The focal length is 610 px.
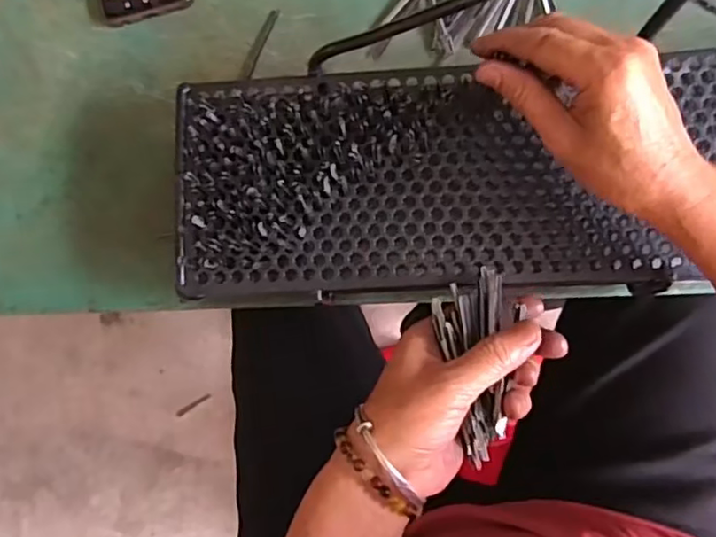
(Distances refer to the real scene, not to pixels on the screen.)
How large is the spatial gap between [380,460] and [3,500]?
3.670 feet

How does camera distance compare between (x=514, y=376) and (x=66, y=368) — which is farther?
(x=66, y=368)

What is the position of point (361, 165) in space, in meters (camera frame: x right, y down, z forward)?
(0.002, -0.067, 0.389)

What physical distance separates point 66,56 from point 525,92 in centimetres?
38.3

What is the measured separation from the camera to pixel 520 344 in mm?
322

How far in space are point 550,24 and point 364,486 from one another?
25.3cm

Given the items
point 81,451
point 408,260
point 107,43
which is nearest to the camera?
point 408,260

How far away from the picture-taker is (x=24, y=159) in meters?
0.481

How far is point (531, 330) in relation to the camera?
326mm

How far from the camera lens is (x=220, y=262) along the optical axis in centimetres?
39.3

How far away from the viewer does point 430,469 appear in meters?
0.324

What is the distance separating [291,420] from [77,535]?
79.5 cm

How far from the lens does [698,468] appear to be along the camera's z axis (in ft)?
1.439

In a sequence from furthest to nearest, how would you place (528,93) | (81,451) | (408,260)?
(81,451)
(408,260)
(528,93)

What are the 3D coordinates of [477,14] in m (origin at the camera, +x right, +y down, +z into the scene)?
(0.092, -0.195, 0.457)

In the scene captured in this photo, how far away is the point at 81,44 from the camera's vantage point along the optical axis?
1.625ft

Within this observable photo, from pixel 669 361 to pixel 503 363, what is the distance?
0.206 metres

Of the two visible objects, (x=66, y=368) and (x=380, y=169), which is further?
(x=66, y=368)

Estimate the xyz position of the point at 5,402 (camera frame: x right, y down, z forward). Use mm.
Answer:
(-654, 247, 1147)

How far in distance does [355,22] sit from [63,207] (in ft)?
0.890

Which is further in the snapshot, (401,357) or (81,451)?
(81,451)

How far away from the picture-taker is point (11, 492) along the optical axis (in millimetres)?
1152

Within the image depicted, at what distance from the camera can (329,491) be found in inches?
12.46
